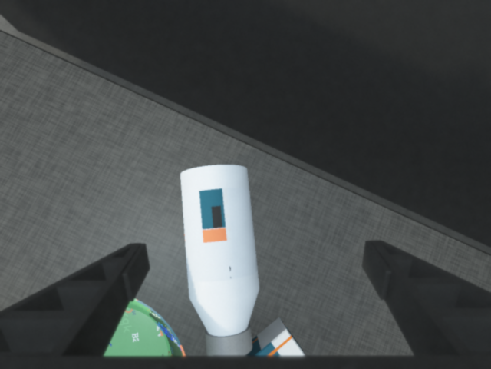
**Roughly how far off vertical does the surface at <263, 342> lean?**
1 degree

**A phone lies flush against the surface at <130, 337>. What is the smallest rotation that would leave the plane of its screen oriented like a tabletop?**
0 degrees

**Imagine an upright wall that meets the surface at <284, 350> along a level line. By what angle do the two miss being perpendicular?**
0 degrees

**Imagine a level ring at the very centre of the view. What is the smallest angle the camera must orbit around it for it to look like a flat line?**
81 degrees

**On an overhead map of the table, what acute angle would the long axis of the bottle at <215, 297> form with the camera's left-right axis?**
84 degrees

